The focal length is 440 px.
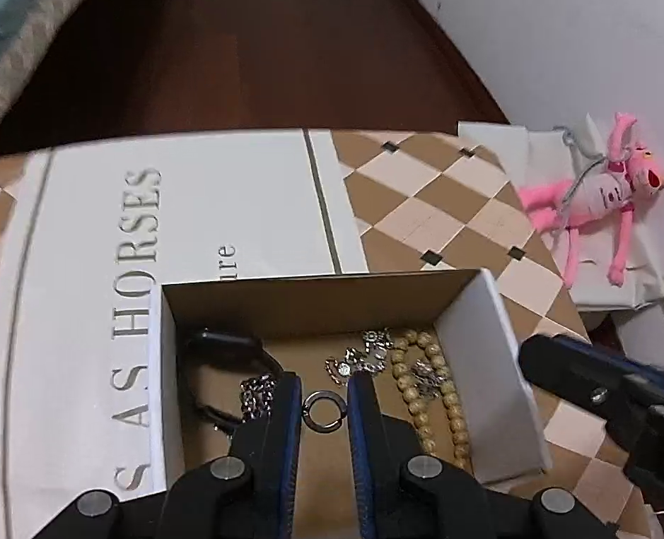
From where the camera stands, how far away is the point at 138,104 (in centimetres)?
98.3

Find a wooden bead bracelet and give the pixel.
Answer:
[435,391]

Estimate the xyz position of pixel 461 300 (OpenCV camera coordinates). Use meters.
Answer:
(0.078, 0.019, 0.252)

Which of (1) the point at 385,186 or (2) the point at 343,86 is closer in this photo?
(1) the point at 385,186

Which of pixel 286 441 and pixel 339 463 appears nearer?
pixel 286 441

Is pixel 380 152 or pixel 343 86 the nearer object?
pixel 380 152

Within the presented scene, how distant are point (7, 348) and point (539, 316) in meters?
0.381

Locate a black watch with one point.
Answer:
[219, 356]

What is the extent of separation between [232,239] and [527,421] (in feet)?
0.719

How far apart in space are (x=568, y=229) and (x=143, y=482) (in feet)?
2.702

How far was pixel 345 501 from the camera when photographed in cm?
21.6

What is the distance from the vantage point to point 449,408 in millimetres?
253

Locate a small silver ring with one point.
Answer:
[322,400]

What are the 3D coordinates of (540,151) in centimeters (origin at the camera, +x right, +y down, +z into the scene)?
(44.2, -24.9, 82.0)

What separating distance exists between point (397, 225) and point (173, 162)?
7.22 inches

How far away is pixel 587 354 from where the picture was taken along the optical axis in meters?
0.125

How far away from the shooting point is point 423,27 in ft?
4.963

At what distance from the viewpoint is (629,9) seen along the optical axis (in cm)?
61.7

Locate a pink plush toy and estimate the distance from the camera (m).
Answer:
(601, 200), 0.691 m

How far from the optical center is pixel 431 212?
13.66 inches

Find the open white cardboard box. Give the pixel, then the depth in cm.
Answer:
(495, 356), 22.1 cm

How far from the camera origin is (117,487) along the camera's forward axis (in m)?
0.194
